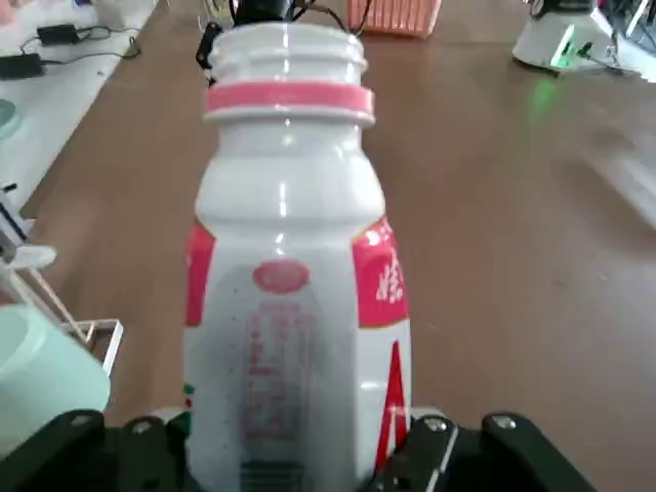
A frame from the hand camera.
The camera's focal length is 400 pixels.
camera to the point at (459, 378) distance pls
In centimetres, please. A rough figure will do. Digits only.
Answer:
38
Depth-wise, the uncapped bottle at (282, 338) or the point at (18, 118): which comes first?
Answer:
uncapped bottle at (282, 338)
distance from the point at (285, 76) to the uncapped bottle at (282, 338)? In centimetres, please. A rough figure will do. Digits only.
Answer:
6
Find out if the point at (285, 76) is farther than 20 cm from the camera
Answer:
No.
